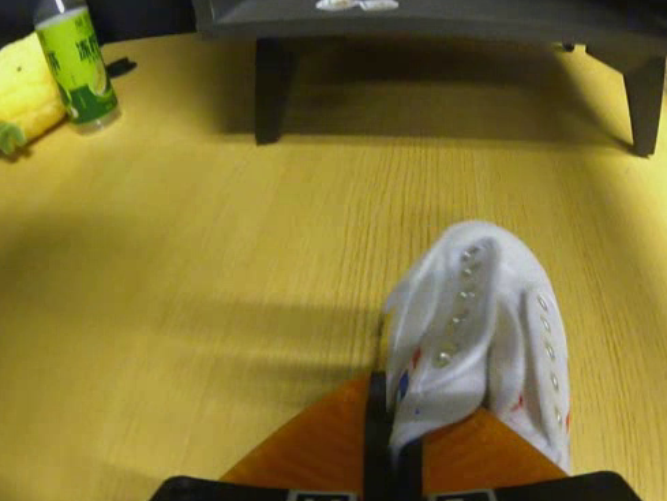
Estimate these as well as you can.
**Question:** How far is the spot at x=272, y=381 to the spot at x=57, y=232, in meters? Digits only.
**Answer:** 0.227

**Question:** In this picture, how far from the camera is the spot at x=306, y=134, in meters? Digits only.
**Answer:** 0.359

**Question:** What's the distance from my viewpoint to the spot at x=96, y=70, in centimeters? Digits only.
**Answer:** 37.7

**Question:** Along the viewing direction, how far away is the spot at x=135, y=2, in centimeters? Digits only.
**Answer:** 56.2

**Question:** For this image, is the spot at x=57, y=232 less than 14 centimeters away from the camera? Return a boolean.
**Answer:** False

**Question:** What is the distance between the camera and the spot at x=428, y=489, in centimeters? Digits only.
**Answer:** 8.2

